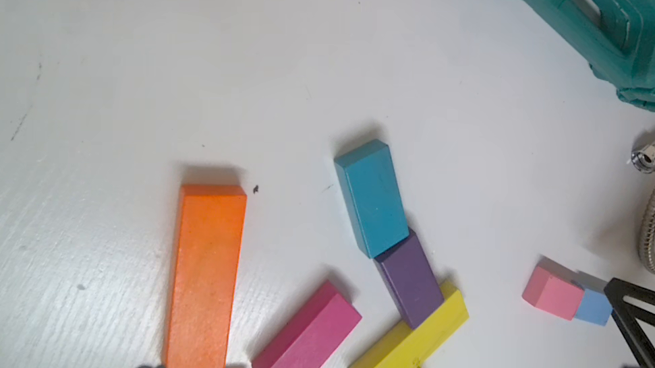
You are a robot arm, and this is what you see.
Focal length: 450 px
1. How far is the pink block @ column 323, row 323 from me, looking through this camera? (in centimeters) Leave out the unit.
26.0
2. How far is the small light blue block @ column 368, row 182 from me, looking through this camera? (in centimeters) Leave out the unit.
25.4
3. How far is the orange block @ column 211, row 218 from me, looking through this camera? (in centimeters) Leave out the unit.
21.1
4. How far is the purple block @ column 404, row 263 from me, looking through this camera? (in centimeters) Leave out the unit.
28.5
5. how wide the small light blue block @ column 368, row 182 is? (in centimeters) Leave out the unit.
3.2
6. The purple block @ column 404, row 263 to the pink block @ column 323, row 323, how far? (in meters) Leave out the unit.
0.059
